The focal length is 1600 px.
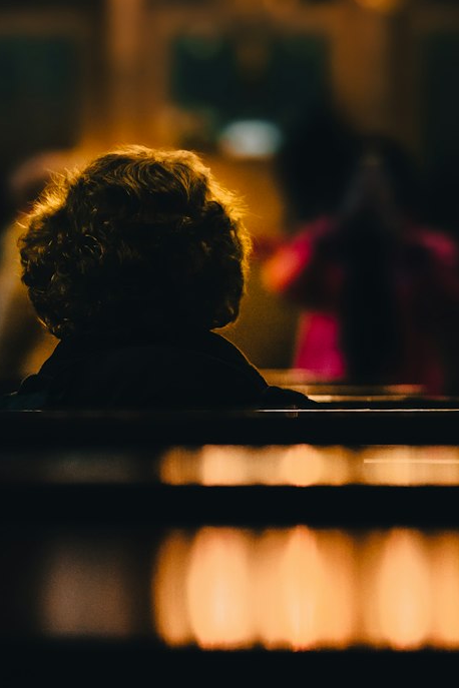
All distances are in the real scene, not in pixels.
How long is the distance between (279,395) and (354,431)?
0.30m

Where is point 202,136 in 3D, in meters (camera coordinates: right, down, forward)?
(-0.21, -1.67, 12.91)

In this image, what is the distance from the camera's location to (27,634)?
48.3 inches

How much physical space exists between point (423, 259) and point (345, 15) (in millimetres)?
12154

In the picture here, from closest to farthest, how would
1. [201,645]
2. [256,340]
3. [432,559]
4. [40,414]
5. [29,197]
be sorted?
[201,645] < [432,559] < [40,414] < [256,340] < [29,197]

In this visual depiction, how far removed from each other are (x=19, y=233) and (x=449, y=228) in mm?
9253

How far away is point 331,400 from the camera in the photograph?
2.39m

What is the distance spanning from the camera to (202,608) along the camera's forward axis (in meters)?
1.30

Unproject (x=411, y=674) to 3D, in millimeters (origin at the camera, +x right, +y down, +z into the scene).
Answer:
(136, 247, 1213)

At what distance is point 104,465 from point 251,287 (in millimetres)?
975

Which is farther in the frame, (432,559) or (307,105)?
(307,105)

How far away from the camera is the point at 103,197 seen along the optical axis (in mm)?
2069

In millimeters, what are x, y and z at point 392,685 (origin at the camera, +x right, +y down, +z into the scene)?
(123, 260, 1233)

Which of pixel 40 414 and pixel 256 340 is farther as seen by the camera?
pixel 256 340

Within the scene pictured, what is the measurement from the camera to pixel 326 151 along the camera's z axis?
4414 millimetres

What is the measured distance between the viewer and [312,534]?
164 centimetres

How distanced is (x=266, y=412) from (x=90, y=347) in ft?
1.00

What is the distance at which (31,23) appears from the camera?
1603 centimetres

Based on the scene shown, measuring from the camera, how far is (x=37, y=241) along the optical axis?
2163 mm

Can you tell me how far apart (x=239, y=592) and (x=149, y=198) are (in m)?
0.83

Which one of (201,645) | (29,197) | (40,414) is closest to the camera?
(201,645)

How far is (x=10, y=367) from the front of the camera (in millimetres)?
3897
